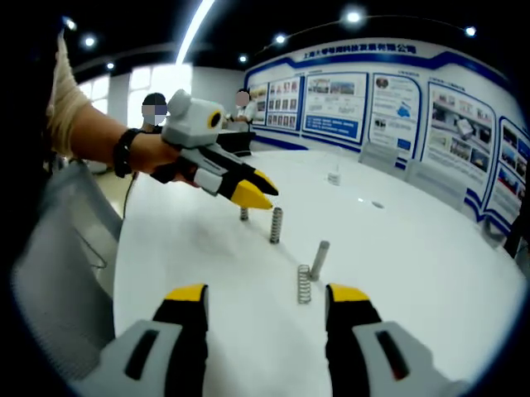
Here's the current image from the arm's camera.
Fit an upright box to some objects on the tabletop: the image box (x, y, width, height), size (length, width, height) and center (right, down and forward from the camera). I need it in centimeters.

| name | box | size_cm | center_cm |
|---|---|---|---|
| grey metal rod | [310, 241, 20, 40] | [1.2, 0.8, 5.6] | [6.3, 7.5, 18.8] |

